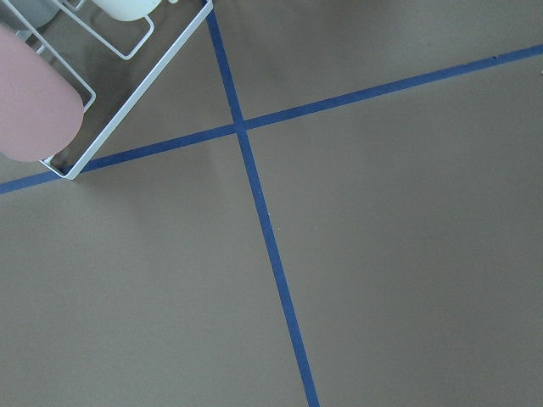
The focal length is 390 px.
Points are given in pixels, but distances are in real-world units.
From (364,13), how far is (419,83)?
3.56 inches

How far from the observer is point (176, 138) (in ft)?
1.274

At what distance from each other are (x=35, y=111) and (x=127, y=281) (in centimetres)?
17.0

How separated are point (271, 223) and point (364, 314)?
0.407 feet

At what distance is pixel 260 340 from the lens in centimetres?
37.3

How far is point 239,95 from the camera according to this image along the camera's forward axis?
0.392m

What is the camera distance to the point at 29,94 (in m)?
0.283

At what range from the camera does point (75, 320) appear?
0.373m

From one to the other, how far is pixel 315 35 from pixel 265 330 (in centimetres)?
29.5

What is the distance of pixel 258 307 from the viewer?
1.233ft

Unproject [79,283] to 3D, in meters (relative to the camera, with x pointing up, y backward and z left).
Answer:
(-0.074, -0.376, 0.183)

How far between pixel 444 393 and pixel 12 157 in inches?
16.96

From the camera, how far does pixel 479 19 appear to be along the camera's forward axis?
15.80 inches

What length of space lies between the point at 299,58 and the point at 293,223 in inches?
6.54

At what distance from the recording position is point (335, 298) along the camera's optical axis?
1.238ft

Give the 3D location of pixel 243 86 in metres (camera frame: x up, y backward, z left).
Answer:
(0.119, -0.393, 0.028)

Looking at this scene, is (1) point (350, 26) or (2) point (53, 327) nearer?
(2) point (53, 327)

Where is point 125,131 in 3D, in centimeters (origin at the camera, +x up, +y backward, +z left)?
(7.3, -38.8, 14.4)

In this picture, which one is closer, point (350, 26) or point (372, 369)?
point (372, 369)

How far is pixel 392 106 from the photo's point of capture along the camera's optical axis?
0.393m
